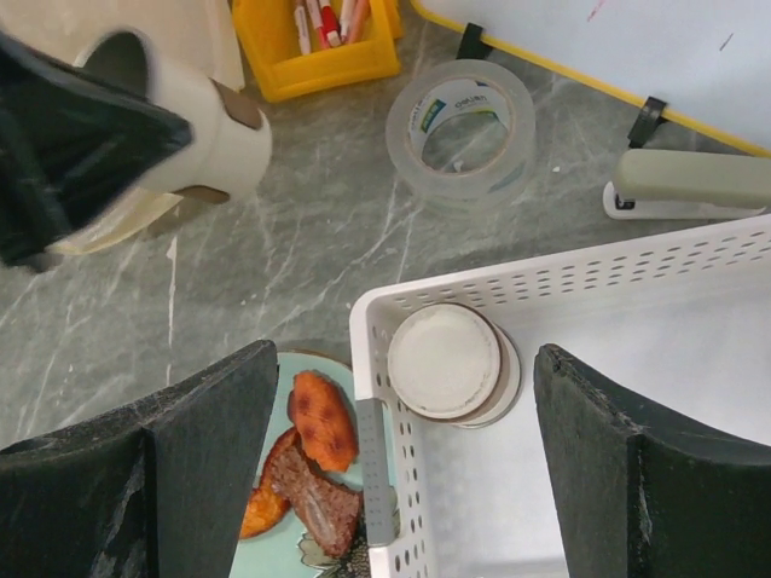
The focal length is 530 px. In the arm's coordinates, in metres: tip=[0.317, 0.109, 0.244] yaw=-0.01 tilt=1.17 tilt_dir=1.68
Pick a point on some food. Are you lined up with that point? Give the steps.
Food: at (318, 410)
Spot straight below the gripper: (486, 395)
Offset right in the image ≈ -0.126 m
Offset up in the image ≈ -0.003 m
Image right, in the arm's axes = (cos(yaw), sin(yaw)) = (cos(-0.01), sin(-0.01)) = (1.000, -0.010)
Image up, in the arm's axes = (-sin(yaw), cos(yaw)) = (0.010, 1.000)
Move = offset right × image right + offset up × image up = -0.126 × (1.000, -0.010) + (-0.003) × (0.010, 1.000) = (-0.126, -0.002) m
Target = tip + move = (0.317, 0.109) + (-0.126, -0.002) = (0.191, 0.107) m
Distance to move = √((-0.126)² + (-0.002)²) = 0.126 m
Lined up (within 0.02 m)? 0.126 ≥ 0.02, so no
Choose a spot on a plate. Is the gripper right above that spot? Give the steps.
Plate: at (267, 555)
Spot straight below the gripper: (486, 395)
Offset right in the image ≈ -0.171 m
Offset up in the image ≈ -0.103 m
Image right, in the arm's axes = (cos(yaw), sin(yaw)) = (cos(-0.01), sin(-0.01)) = (1.000, -0.010)
Image up, in the arm's axes = (-sin(yaw), cos(yaw)) = (0.010, 1.000)
Move = offset right × image right + offset up × image up = -0.171 × (1.000, -0.010) + (-0.103) × (0.010, 1.000) = (-0.172, -0.101) m
Target = tip + move = (0.317, 0.109) + (-0.172, -0.101) = (0.145, 0.008) m
Distance to move = √((-0.172)² + (-0.101)²) = 0.199 m
Lined up (within 0.02 m)? 0.199 ≥ 0.02, so no
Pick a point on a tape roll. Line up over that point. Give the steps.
Tape roll: at (467, 87)
Spot straight below the gripper: (486, 395)
Offset right in the image ≈ -0.014 m
Offset up in the image ≈ 0.233 m
Image right, in the arm's axes = (cos(yaw), sin(yaw)) = (cos(-0.01), sin(-0.01)) = (1.000, -0.010)
Image up, in the arm's axes = (-sin(yaw), cos(yaw)) = (0.010, 1.000)
Move = offset right × image right + offset up × image up = -0.014 × (1.000, -0.010) + 0.233 × (0.010, 1.000) = (-0.012, 0.233) m
Target = tip + move = (0.317, 0.109) + (-0.012, 0.233) = (0.305, 0.342) m
Distance to move = √((-0.012)² + 0.233²) = 0.233 m
Lined up before moving (within 0.02 m)? 0.233 ≥ 0.02, so no
